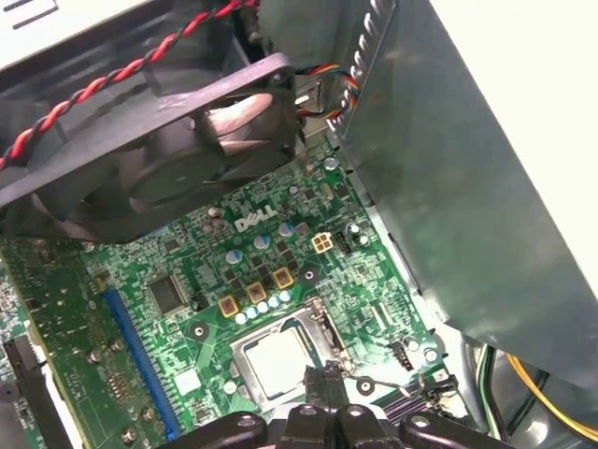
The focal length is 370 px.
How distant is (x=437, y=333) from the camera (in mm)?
236

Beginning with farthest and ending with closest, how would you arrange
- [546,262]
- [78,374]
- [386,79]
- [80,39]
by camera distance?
[78,374] → [386,79] → [546,262] → [80,39]

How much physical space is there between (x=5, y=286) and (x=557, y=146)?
284 mm

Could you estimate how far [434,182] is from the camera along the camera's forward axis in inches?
5.61

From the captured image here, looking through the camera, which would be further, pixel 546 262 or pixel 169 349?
pixel 169 349

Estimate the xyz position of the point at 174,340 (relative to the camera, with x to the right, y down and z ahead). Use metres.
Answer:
(-0.076, 0.068, 0.225)

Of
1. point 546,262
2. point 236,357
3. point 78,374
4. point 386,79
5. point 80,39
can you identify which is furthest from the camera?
point 236,357

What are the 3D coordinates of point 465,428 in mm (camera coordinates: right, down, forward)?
(44, 53, 97)

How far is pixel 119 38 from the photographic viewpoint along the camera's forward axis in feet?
0.271

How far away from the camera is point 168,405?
21.9 centimetres

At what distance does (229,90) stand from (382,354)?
0.188 meters

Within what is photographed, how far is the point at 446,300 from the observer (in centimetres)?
19.7

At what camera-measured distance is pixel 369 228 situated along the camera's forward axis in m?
0.231

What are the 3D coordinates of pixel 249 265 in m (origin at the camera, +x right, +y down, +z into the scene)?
(-0.031, 0.022, 0.229)

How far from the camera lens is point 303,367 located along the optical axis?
0.219m

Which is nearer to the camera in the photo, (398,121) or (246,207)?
(398,121)

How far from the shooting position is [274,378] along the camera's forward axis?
219 mm

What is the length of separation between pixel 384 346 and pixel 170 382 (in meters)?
0.132

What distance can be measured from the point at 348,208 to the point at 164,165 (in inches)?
5.29

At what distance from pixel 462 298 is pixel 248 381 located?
0.429 ft

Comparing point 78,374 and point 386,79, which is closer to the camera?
point 386,79

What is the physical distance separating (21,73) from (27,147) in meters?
0.017

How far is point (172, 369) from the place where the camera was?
8.80 inches
